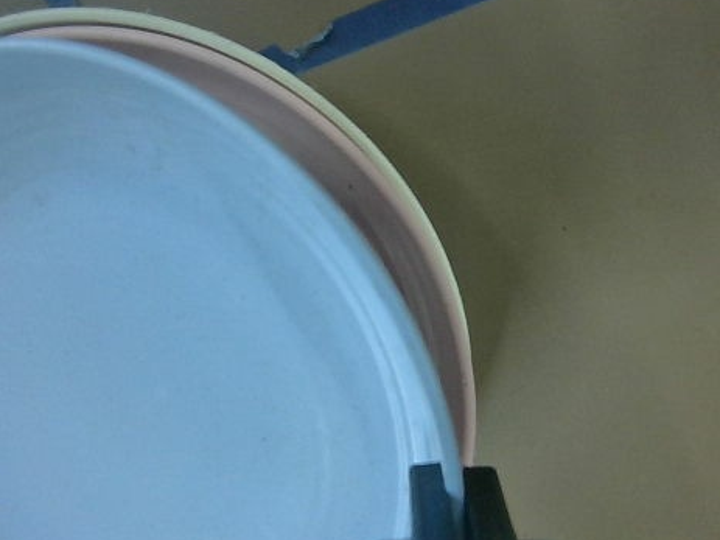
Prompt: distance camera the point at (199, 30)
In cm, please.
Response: In this image, the depth of the point at (199, 30) is roughly 19.9 cm.

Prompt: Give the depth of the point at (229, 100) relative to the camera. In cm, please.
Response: The camera depth at the point at (229, 100) is 19.6 cm.

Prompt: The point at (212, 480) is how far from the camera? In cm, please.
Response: The distance between the camera and the point at (212, 480) comes out to 22.0 cm.

